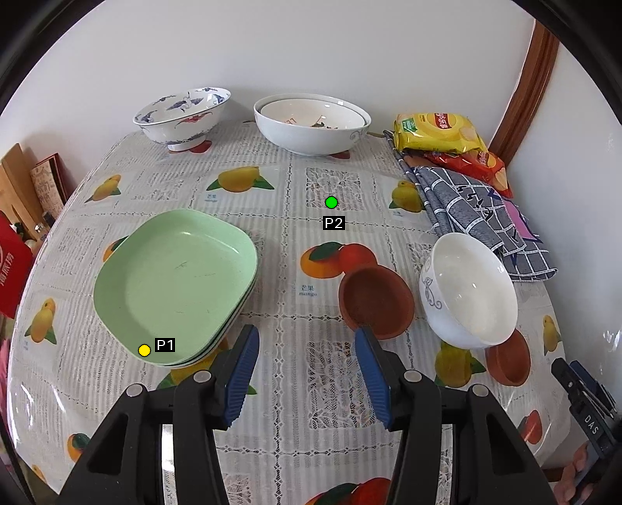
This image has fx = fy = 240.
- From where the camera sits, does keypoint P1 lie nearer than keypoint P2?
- Yep
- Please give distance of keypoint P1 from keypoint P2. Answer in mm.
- Around 264 mm
